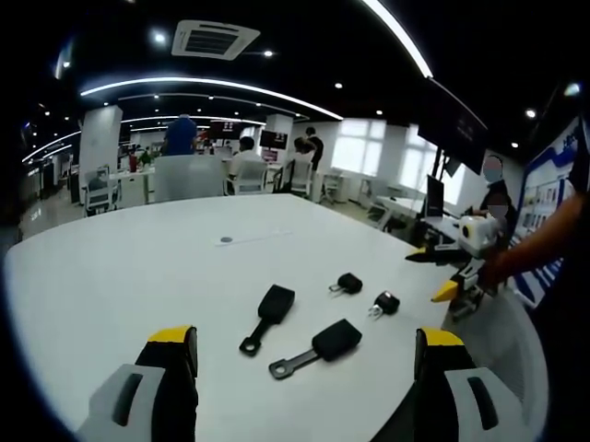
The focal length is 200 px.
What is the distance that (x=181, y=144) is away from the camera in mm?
2001

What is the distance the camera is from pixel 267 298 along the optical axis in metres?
0.337

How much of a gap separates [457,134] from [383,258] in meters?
0.766

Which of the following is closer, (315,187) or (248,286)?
(248,286)

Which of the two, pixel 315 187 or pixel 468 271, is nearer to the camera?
pixel 468 271

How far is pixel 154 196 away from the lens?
854mm

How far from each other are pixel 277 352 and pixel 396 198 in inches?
99.37

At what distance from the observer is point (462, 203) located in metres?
2.877

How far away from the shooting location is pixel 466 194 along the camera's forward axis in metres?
2.785

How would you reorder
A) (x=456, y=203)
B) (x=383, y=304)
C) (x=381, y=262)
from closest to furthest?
(x=383, y=304) < (x=381, y=262) < (x=456, y=203)

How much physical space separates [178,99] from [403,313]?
20.567ft

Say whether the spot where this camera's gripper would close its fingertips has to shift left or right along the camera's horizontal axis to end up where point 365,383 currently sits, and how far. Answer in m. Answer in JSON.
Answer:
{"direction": "right", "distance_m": 0.088}

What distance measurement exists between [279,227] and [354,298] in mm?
417

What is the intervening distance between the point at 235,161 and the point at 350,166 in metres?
3.283

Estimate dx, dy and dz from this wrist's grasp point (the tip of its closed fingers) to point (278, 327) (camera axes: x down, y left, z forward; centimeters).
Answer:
(10.1, 4.8, 19.7)

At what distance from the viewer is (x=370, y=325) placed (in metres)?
0.340

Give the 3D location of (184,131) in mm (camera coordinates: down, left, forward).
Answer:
(-1404, 1597, 1969)

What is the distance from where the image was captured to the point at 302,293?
0.411m

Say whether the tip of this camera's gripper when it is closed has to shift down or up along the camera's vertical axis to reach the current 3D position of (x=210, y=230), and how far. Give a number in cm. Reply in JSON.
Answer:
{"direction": "up", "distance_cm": 7.7}

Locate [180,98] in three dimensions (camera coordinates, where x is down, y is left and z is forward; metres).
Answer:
(-3.748, 3.365, 3.473)

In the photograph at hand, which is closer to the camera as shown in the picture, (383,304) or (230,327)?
(230,327)

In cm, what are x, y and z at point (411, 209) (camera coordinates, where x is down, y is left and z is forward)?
(-27.9, -112.1, 181.2)

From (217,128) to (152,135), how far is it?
3.754 m

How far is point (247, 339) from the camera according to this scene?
0.268 meters

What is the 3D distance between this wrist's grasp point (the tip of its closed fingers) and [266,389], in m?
0.178

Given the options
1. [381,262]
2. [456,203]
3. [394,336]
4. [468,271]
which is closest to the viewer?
[468,271]

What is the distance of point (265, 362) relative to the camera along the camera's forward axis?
0.794 feet
